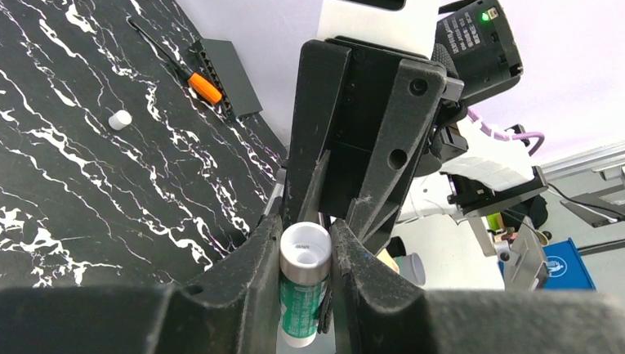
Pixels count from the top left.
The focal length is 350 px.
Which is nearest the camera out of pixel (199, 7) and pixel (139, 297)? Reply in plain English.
The nearer one is pixel (139, 297).
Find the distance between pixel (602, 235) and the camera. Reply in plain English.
I'd estimate 100.2 inches.
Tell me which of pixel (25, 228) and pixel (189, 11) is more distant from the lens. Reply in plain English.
I'd go with pixel (189, 11).
